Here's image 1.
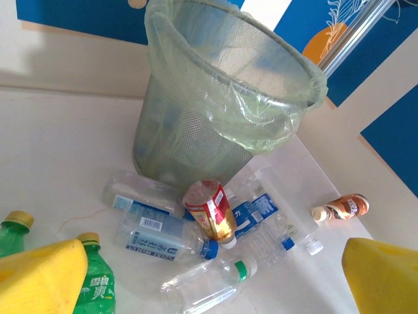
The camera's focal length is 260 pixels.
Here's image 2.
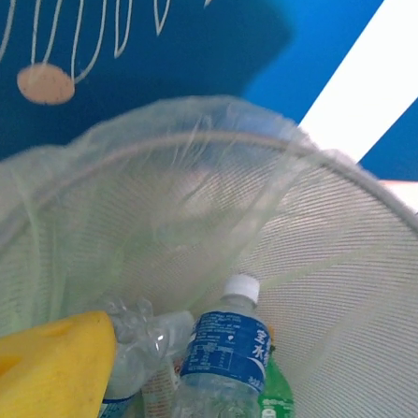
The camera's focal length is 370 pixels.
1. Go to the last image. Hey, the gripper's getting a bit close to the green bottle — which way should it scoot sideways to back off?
left
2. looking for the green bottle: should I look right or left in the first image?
left
